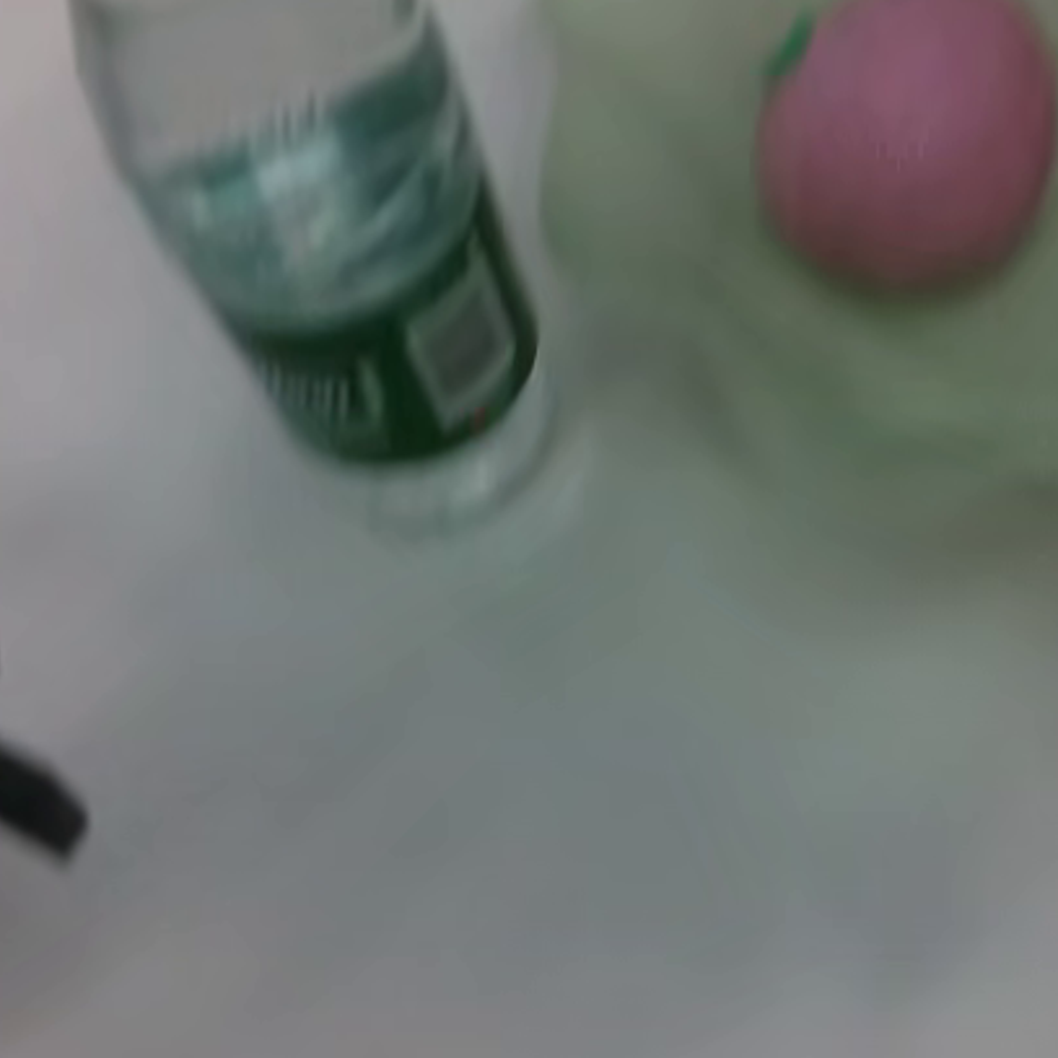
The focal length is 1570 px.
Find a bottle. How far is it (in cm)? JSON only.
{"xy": [265, 71], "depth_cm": 23.4}
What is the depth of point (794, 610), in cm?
33.1
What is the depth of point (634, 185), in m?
0.330
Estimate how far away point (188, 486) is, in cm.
36.2
